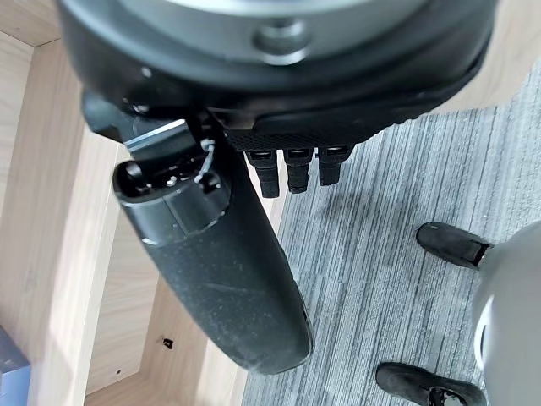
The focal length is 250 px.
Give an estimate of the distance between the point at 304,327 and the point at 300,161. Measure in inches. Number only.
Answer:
2.7
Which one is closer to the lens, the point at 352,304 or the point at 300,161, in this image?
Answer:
point at 300,161
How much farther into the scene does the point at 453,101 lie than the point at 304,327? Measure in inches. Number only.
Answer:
13.8
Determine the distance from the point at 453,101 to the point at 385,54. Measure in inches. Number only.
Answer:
21.0
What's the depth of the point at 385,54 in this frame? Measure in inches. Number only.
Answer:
1.9
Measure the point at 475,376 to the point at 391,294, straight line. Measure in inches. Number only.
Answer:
8.0
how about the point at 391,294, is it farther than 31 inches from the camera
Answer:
no
